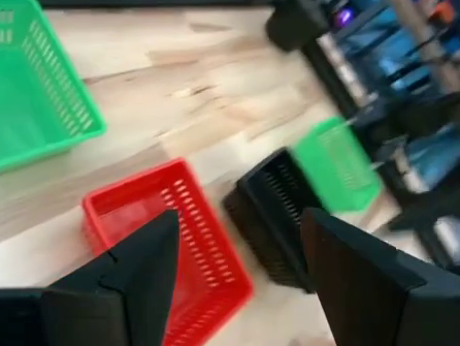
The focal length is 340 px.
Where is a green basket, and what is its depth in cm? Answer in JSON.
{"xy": [326, 156], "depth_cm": 53.3}
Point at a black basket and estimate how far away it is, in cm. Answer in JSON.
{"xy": [269, 198], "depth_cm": 47.7}
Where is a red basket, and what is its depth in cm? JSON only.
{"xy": [214, 284], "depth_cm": 36.4}
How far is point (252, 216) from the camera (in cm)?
39.5
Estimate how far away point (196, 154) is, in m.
0.443
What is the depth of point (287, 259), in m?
0.383
